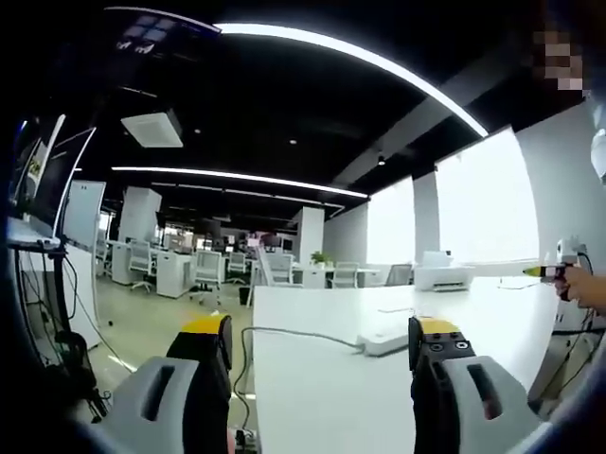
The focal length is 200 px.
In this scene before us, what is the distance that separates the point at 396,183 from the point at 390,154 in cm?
115.8

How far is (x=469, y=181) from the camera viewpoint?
7.726 feet

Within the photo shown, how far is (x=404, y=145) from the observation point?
2806mm

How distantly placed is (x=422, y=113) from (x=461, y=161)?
1.13m

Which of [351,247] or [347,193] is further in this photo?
[351,247]

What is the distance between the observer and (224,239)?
5660mm

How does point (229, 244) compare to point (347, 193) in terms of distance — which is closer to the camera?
point (347, 193)

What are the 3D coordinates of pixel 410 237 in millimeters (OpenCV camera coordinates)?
(1841, 229, 3610)

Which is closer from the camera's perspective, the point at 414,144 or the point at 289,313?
the point at 289,313

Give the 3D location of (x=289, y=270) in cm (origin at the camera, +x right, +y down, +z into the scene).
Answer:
(-44.6, 72.8, 316.6)

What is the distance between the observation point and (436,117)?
2021 millimetres

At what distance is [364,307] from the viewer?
0.73 metres

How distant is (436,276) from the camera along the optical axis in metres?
1.08

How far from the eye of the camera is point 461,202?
250.3cm

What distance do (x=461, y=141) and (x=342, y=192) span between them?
3.00 m

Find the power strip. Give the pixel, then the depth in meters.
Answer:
[386, 338], 0.324 meters

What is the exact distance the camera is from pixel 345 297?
3.095ft

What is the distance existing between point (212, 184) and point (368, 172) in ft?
13.44
